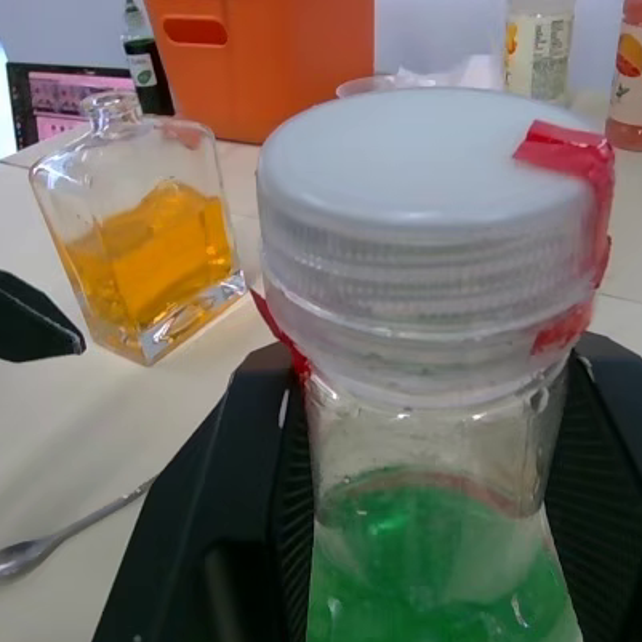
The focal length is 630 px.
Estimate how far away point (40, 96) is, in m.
1.039
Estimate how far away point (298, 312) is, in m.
0.065
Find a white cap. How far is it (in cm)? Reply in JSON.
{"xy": [425, 252], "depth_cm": 5.7}
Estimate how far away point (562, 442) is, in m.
0.078
